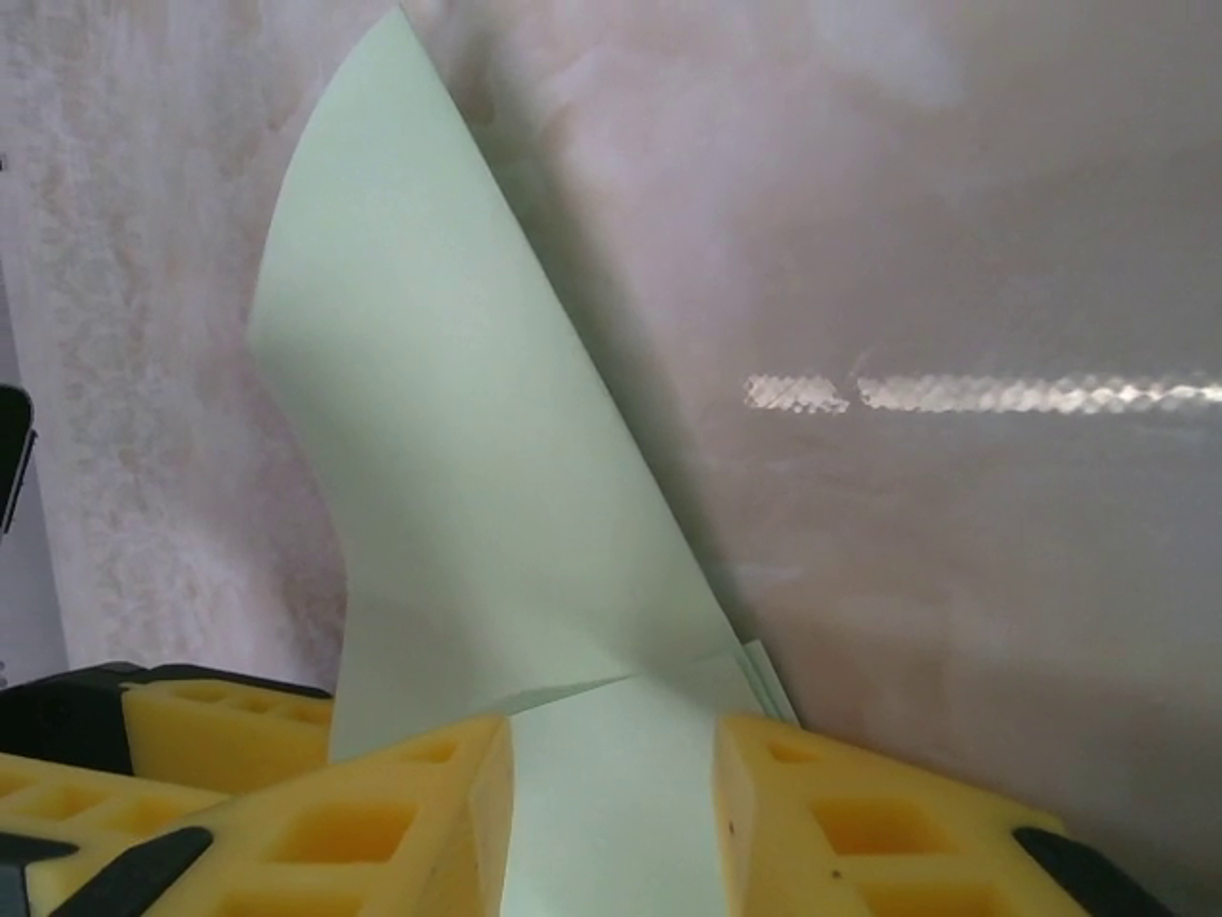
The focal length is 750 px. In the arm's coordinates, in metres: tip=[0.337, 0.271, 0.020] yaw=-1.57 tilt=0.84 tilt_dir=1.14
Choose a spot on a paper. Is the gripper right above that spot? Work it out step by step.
Paper: pixel (524, 568)
Where the gripper would land: (663, 726)
Offset right in the picture ~ -0.027 m
Offset up in the picture ~ 0.016 m
Picture right, in the arm's axes = (cos(yaw), sin(yaw)) = (cos(-1.57), sin(-1.57)) = (0.001, -1.000)
Picture up, in the arm's axes = (-sin(yaw), cos(yaw)) = (1.000, 0.001)
Move = offset right * picture right + offset up * picture up = -0.027 * (0.001, -1.000) + 0.016 * (1.000, 0.001) = (0.016, 0.027) m
Target = tip + move = (0.337, 0.271) + (0.016, 0.027) = (0.353, 0.298) m
Length of the move = sqrt(0.016**2 + 0.027**2) = 0.031 m
Lined up (within 0.02 m)? 0.031 >= 0.02, so no
